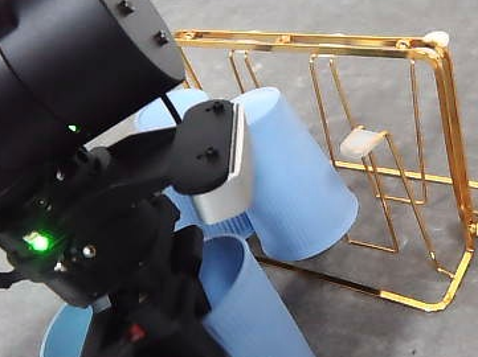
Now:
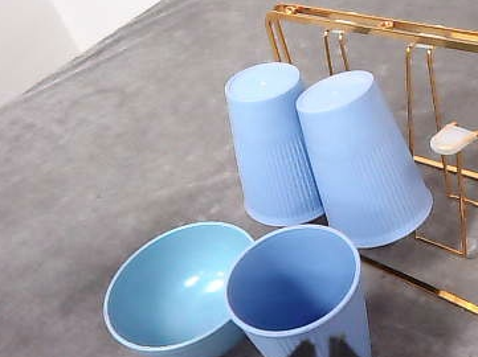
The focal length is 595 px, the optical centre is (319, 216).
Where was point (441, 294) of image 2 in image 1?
[379, 293]
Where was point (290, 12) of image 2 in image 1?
[190, 38]
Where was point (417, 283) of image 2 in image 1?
[355, 286]
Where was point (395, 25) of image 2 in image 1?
[292, 39]
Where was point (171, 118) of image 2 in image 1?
hidden
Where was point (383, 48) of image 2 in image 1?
[296, 60]
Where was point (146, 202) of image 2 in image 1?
hidden
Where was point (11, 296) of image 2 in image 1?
out of view
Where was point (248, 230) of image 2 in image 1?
hidden
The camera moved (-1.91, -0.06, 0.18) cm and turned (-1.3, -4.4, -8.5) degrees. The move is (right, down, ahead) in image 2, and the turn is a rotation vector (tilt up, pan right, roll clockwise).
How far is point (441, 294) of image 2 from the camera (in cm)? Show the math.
Match in image 1: (379, 293)
Lens distortion: small
Corrected for the turn = (379, 293) rotated by (1.3, 4.4, 8.5) degrees = (414, 292)
Shift in x = 414 - 441 = -27 px
Pixels from centre = 414 - 319 = 95 px
Depth = (focal length * move right - pixels from centre * move ahead) / shift = (595 * (-1.91) - 95 * 0.18) / (-27) = (-1136.45 - 17.1) / (-27) = -1153.55 / (-27) = 42.7 cm
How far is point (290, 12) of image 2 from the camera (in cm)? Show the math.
Match in image 1: (190, 38)
Lens distortion: small
Corrected for the turn = (190, 38) rotated by (1.3, 4.4, 8.5) degrees = (265, 12)
Shift in x = 265 - 290 = -25 px
Pixels from centre = 265 - 319 = -54 px
Depth = (focal length * move right - pixels from centre * move ahead) / shift = (595 * (-1.91) - (-54) * 0.18) / (-25) = (-1136.45 - (-9.72)) / (-25) = -1126.73 / (-25) = 45.1 cm
